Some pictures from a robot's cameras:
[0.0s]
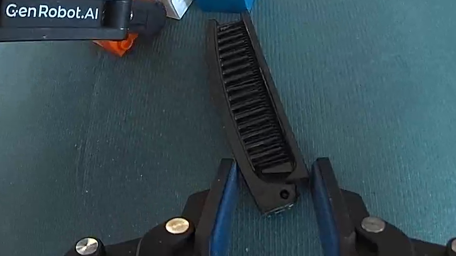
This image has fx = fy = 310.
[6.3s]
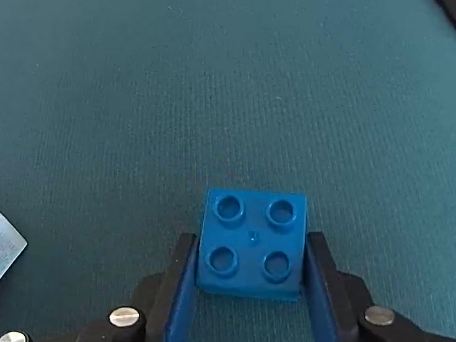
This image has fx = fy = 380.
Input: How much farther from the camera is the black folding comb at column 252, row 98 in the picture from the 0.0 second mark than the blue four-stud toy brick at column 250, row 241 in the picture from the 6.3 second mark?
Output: 35 millimetres
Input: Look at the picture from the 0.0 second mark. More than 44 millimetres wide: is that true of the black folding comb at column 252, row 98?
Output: no
